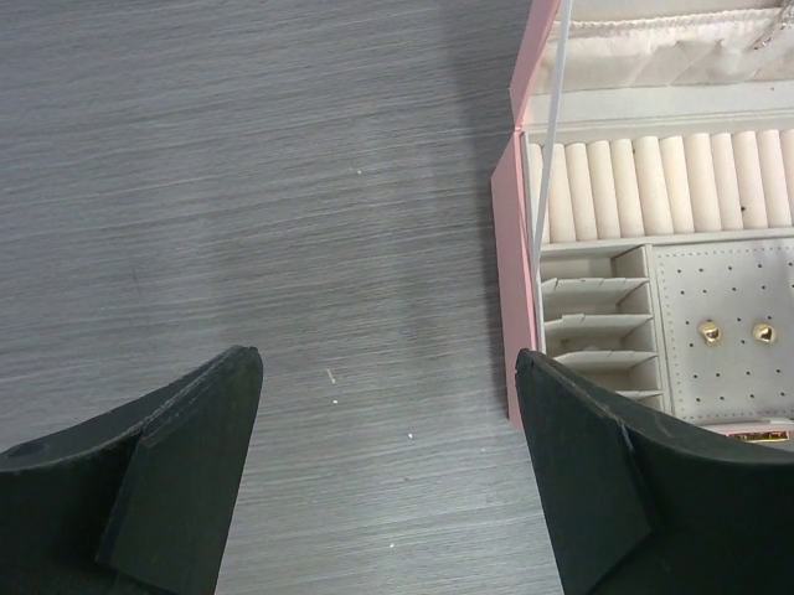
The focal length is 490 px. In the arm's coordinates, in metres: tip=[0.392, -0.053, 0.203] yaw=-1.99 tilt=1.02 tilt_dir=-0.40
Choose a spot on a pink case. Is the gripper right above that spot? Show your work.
Pink case: pixel (509, 248)
Where the gripper would land: (397, 365)
Offset right in the picture ≈ 0.068 m
Offset up in the picture ≈ 0.070 m
Picture right, in the arm's axes = (cos(yaw), sin(yaw)) = (cos(-1.99), sin(-1.99)) = (-0.407, -0.913)
Picture up, in the arm's axes = (-sin(yaw), cos(yaw)) = (0.913, -0.407)
Move = offset right · picture right + offset up · picture up = 0.068 · (-0.407, -0.913) + 0.070 · (0.913, -0.407) = (0.036, -0.091) m
Target = tip + move = (0.392, -0.053) + (0.036, -0.091) = (0.428, -0.144) m
Length of the move = √(0.036² + (-0.091)²) = 0.098 m
Lined up (within 0.02 m)? 0.098 ≥ 0.02, so no
